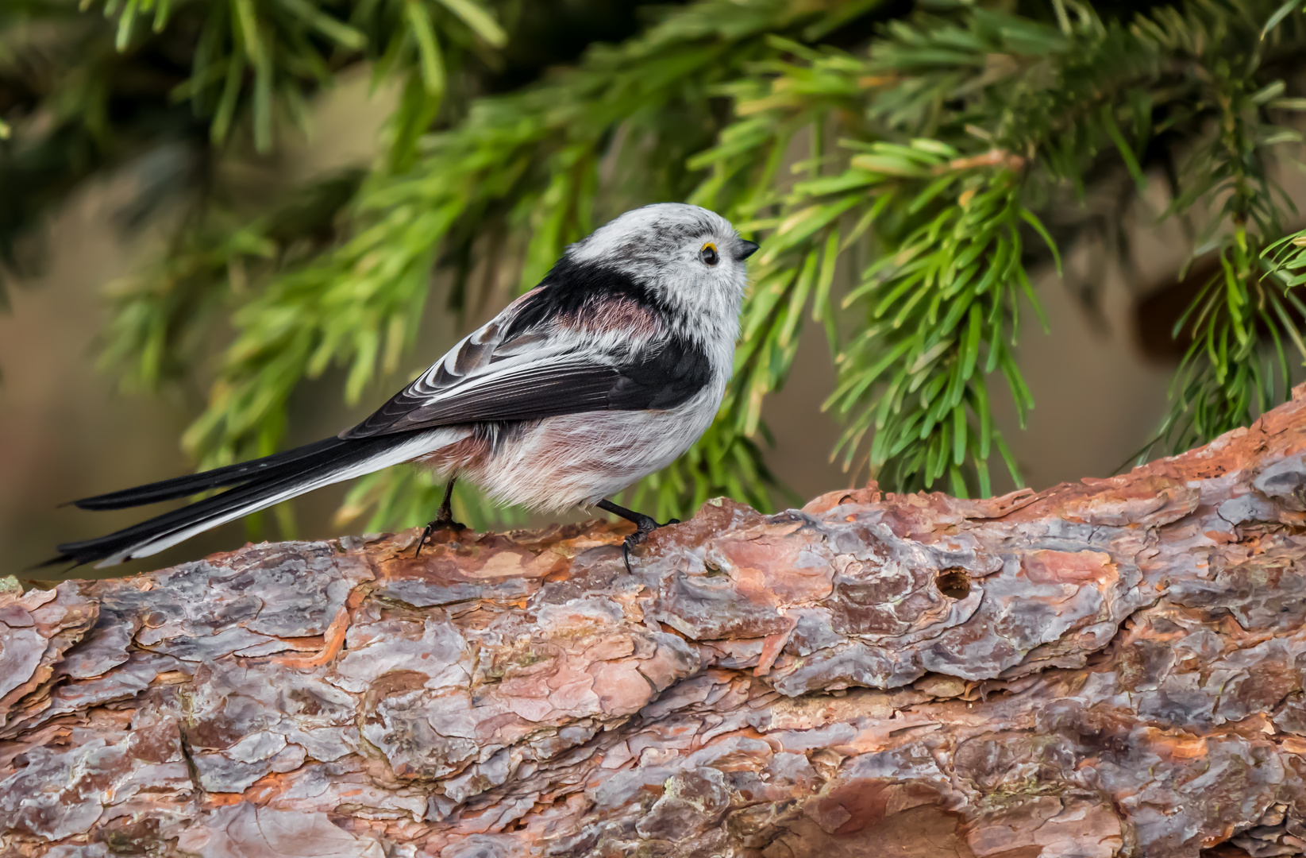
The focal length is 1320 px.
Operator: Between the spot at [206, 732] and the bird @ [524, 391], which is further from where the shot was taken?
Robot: The bird @ [524, 391]
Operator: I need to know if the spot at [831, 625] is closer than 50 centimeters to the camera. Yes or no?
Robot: Yes
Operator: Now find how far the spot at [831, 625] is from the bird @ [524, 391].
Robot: 6.9 centimeters
